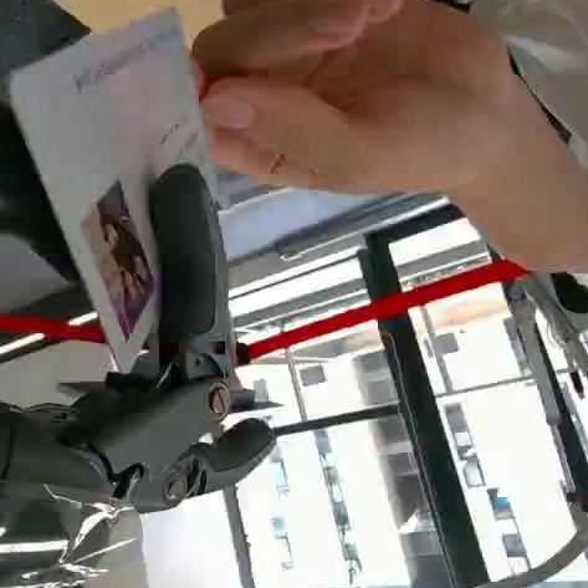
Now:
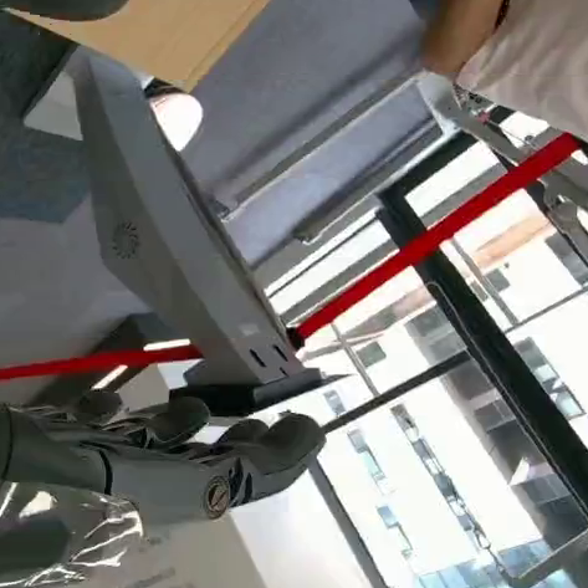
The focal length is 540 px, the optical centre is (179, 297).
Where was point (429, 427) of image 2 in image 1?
[343, 457]
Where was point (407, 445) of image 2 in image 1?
[319, 468]
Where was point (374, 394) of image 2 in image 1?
[303, 416]
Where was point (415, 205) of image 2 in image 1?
[396, 255]
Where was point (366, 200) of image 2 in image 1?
[352, 236]
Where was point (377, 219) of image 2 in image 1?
[357, 257]
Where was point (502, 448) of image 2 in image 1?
[403, 496]
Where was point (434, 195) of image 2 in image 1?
[416, 250]
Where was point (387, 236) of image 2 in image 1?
[361, 276]
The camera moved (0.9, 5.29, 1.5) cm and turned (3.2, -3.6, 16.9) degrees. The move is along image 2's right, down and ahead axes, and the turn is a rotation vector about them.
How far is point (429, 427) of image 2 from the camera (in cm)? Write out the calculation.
Match in image 1: (343, 457)
Lens distortion: small
Corrected for the turn = (343, 457) rotated by (-3.2, 3.6, -16.9) degrees = (429, 432)
Shift in y = 432 - 427 = 5 px, too small to triangulate
Estimated depth ≈ 338.0 cm
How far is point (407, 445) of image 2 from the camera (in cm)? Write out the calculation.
Match in image 1: (319, 468)
Lens distortion: small
Corrected for the turn = (319, 468) rotated by (-3.2, 3.6, -16.9) degrees = (409, 450)
Shift in y = 450 - 445 = 5 px, too small to triangulate
Estimated depth ≈ 344.9 cm
